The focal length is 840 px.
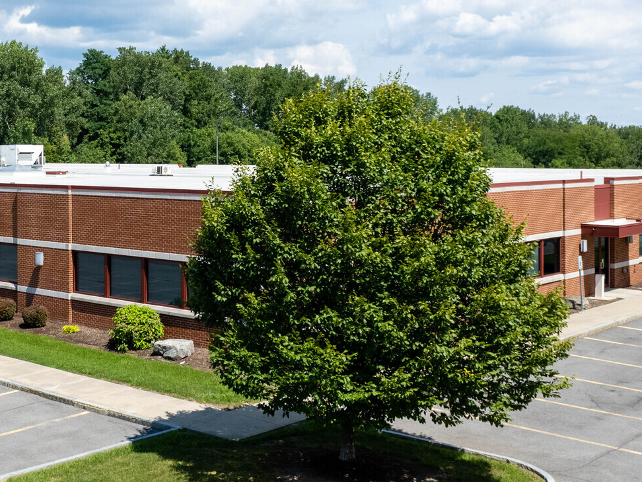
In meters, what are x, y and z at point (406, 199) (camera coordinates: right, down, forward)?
(1.42, -0.71, 14.79)

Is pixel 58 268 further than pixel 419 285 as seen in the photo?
Yes

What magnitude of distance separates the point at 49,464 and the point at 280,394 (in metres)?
5.29

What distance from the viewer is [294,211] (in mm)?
14667

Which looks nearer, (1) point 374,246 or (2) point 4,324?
(1) point 374,246

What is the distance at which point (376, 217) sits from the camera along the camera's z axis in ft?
47.2

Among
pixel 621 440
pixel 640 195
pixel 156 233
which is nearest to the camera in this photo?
pixel 621 440

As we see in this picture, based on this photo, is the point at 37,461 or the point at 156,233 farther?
the point at 156,233

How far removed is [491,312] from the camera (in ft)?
47.4

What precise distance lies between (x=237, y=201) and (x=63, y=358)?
12.3 meters

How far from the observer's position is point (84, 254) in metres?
29.5

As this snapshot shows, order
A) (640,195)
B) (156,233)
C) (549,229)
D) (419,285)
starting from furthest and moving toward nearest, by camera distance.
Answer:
(640,195) > (549,229) > (156,233) > (419,285)

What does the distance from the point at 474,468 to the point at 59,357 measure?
13.5 meters

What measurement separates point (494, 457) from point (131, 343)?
1284 cm

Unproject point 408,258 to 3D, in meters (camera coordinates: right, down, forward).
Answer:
(1.38, 0.28, 14.08)

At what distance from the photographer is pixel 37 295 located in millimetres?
30794

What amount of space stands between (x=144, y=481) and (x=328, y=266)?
17.6ft

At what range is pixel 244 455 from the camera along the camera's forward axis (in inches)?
672

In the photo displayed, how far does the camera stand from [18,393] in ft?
70.5

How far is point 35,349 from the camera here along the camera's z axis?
2595 cm

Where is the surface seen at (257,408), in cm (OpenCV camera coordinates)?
(-158, 416, 2100)

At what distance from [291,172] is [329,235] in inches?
50.2

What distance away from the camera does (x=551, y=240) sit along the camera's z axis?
35.9 meters
